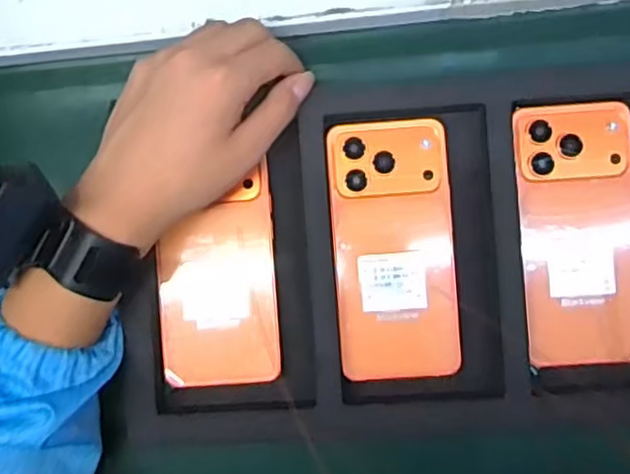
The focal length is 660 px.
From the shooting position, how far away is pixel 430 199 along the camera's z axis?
1.389 feet

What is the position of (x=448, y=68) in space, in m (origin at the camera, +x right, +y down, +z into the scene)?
(0.087, -0.110, 0.434)

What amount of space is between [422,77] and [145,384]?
0.27 meters

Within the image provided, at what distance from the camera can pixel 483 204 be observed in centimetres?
41.4

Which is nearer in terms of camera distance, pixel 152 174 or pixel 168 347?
pixel 152 174

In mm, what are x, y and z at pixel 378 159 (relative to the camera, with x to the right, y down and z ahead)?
(40, -50, 423)

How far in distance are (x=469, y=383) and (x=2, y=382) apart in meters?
0.27

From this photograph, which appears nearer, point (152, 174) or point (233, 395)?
point (152, 174)

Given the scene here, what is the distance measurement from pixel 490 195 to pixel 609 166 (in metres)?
0.08

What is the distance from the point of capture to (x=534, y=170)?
41.9 cm

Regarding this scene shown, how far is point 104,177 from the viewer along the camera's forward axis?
376 millimetres

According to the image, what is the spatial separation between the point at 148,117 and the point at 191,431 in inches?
7.98

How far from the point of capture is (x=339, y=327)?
0.43 m

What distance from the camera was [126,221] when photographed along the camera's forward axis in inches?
14.55

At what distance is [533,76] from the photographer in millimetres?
429

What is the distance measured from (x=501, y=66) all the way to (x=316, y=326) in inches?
8.16

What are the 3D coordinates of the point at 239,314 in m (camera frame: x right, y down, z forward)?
(-0.049, 0.050, 0.430)

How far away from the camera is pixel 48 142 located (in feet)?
1.53

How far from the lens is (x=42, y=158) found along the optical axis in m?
0.47

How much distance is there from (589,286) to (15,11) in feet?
1.35
